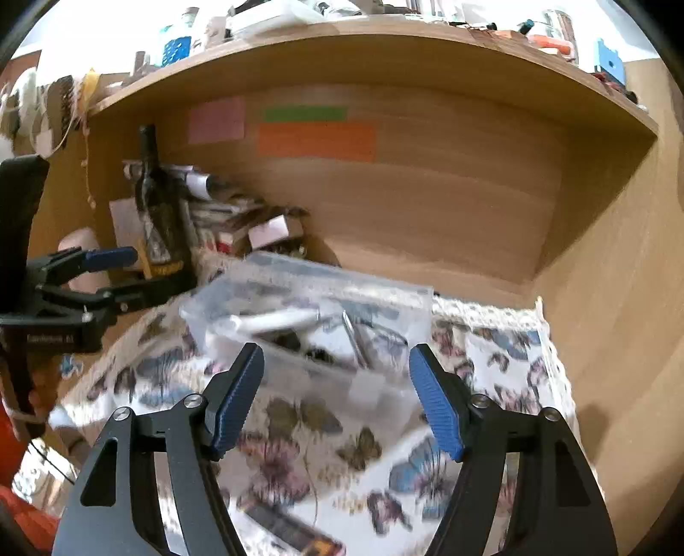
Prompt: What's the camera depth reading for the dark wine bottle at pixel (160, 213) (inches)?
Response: 12.6 inches

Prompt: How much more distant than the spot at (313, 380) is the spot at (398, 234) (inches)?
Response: 8.2 inches

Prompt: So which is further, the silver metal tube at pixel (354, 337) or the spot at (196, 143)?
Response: the spot at (196, 143)

